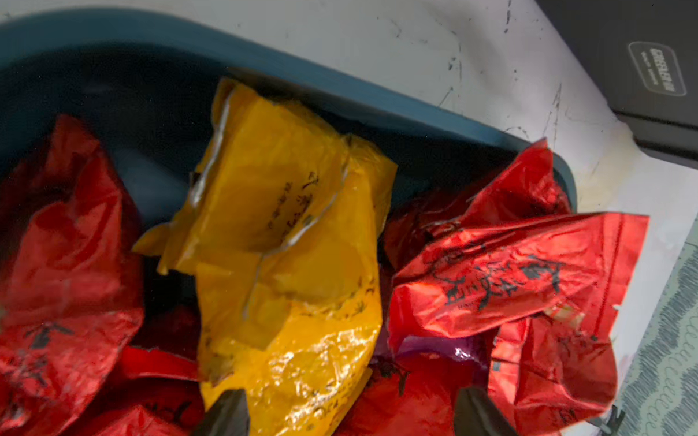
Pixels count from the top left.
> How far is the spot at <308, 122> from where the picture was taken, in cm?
12.0
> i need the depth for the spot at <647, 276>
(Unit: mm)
502
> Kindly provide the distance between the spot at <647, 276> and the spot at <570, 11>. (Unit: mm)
431
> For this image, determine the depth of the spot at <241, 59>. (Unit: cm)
8.4
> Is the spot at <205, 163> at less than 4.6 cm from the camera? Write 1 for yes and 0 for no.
0
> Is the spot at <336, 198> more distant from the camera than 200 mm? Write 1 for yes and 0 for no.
0
